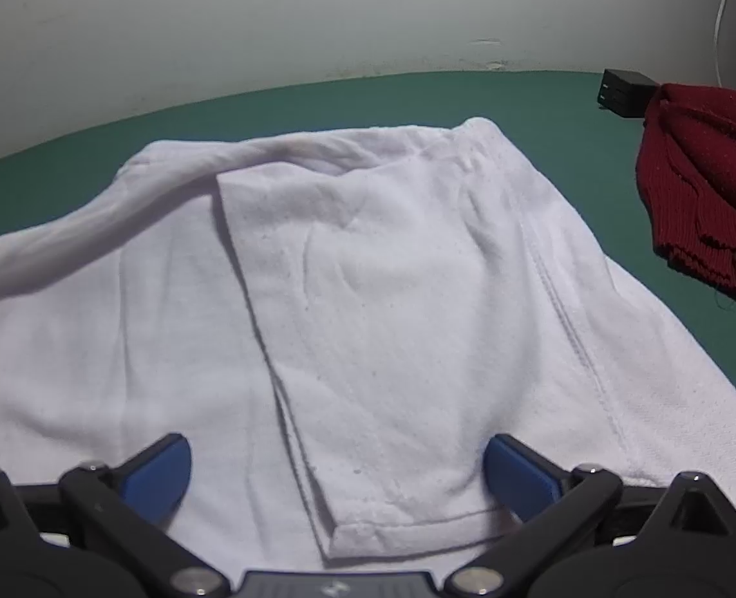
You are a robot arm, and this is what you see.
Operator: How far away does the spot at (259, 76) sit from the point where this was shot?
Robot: ~38.6 cm
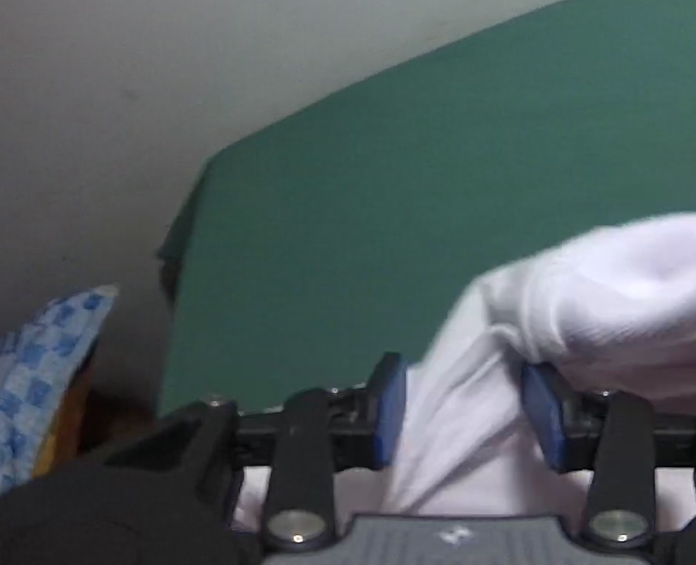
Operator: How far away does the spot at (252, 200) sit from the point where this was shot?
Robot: ~29.9 cm
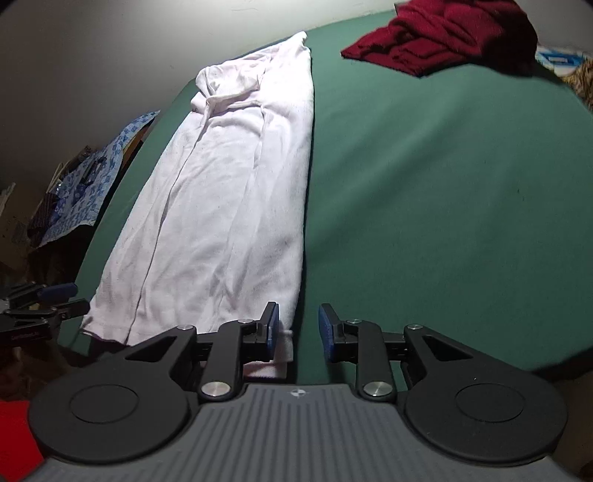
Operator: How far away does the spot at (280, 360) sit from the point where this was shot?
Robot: ~15.8 cm
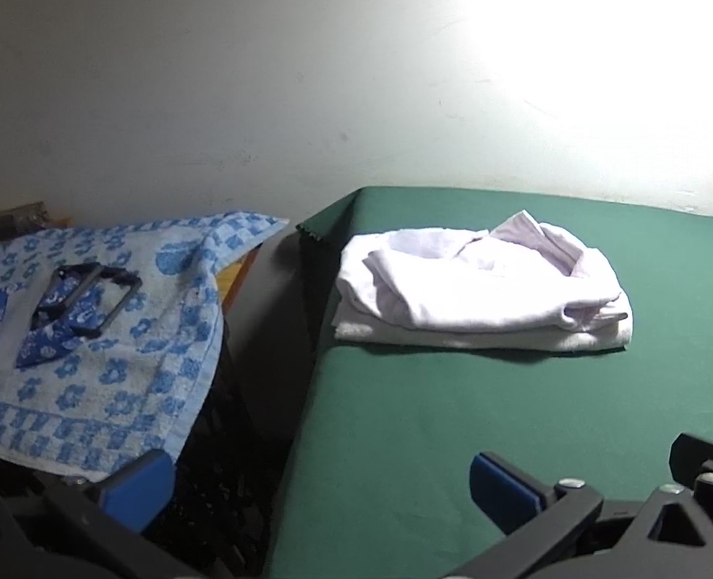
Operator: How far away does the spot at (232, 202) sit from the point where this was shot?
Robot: ~71.8 cm
